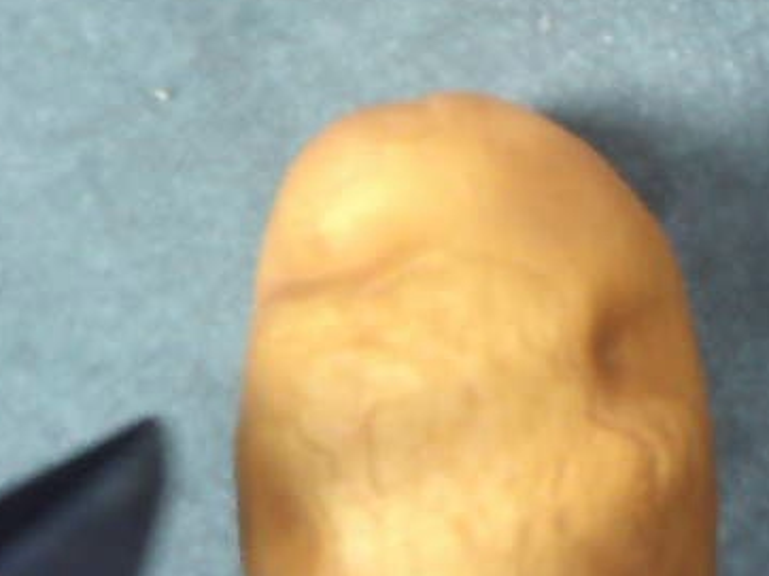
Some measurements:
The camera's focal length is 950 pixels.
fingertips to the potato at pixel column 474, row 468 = 4 centimeters
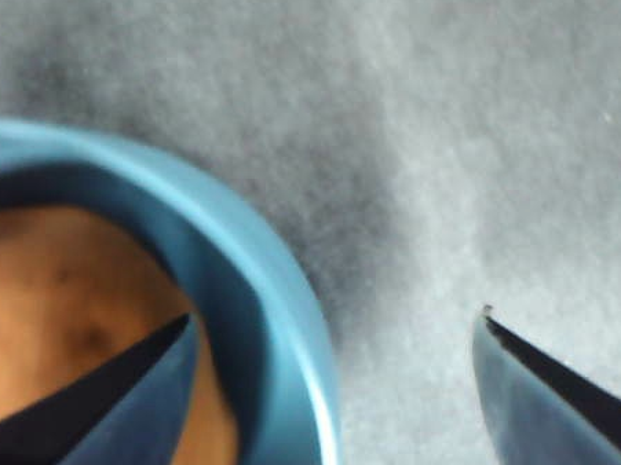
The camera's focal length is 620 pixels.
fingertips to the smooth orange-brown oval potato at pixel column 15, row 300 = 6 centimeters
